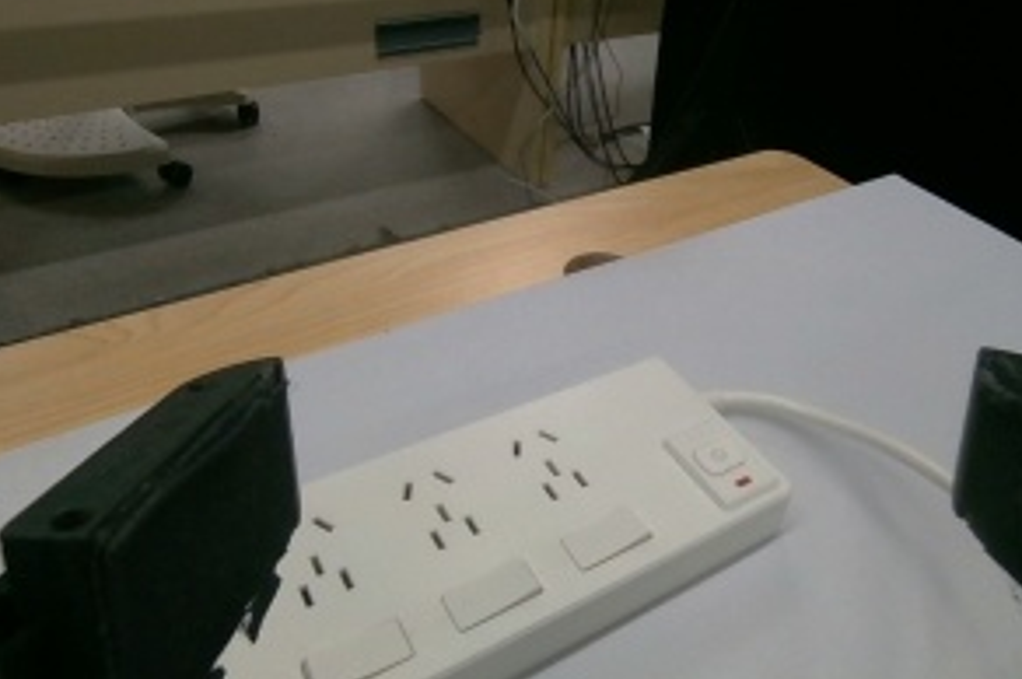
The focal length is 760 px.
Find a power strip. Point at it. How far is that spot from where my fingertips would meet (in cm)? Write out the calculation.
Where the fingertips would meet: at (611, 393), depth ≈ 11.4 cm
Power strip: at (502, 537), depth ≈ 25.4 cm
Forward = object depth - fingertip depth = 25.4 - 11.4 = 14.0 cm
Right of the fingertips ≈ -2.5 cm
Down from the fingertips ≈ 5.7 cm
Total distance = √(forward² + right² + down²) = √(14.0² + (-2.5)² + 5.7²) = 15.3 cm
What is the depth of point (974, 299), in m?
0.430
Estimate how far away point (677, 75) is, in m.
1.417
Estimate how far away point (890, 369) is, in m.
0.377
